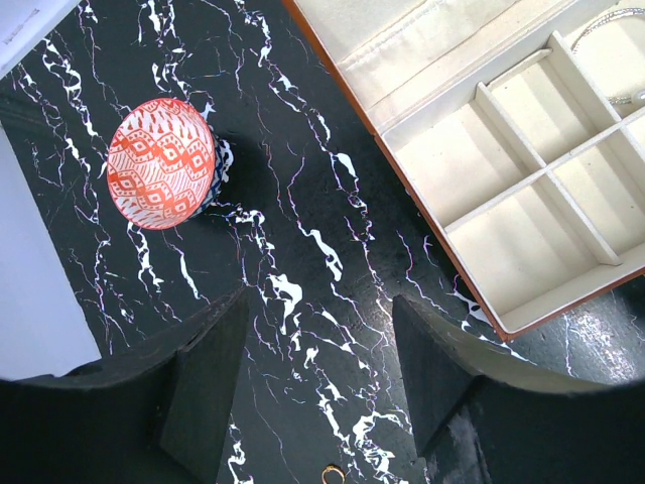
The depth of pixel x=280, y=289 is 37.3 centimeters.
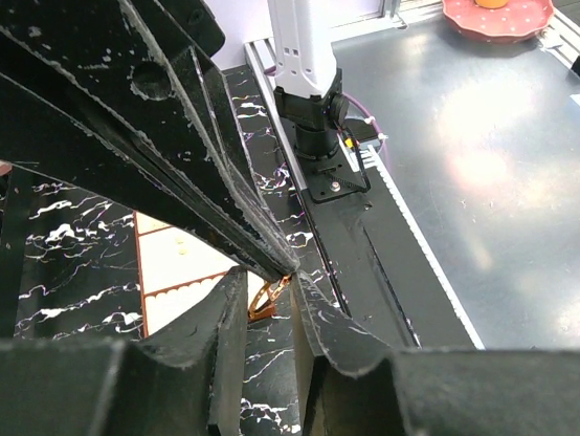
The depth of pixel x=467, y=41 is 77.0 centimeters.
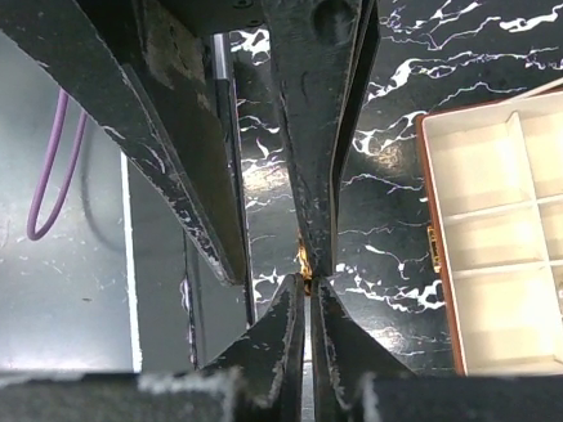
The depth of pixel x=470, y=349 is 44.0 centimeters.
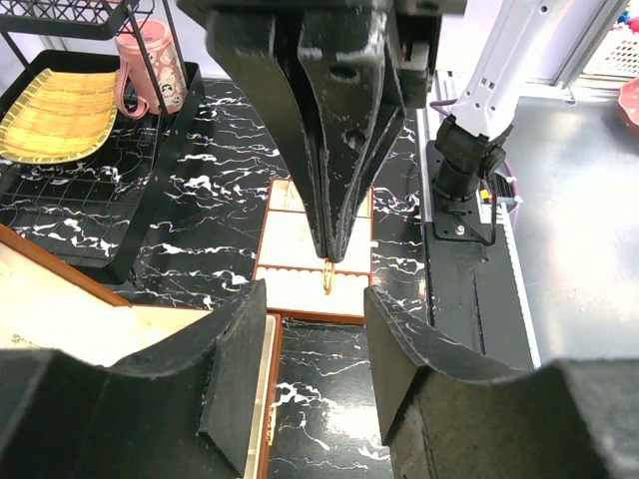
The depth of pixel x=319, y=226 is 17.7 centimeters.
